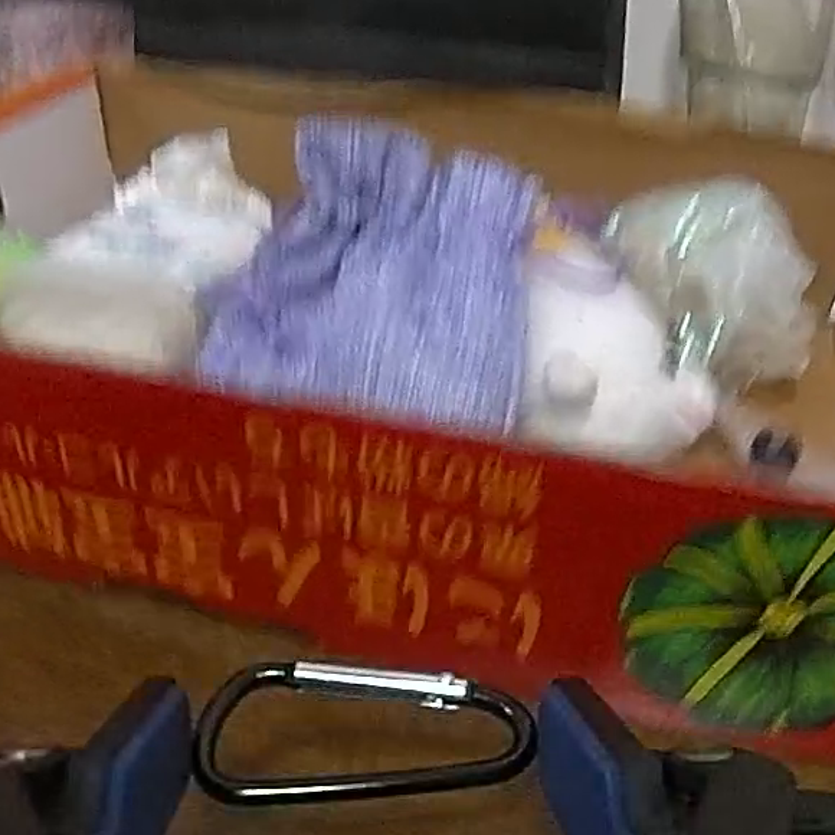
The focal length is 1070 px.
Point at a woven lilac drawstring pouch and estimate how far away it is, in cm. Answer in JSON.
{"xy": [382, 291], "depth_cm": 27.2}
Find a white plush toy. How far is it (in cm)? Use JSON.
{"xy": [598, 389], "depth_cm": 26.2}
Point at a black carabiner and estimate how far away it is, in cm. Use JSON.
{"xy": [478, 779], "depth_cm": 21.1}
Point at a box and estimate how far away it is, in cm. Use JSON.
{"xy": [719, 603], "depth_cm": 19.4}
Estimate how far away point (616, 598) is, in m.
0.202
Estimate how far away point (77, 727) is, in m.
0.222
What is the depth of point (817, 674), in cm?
19.5
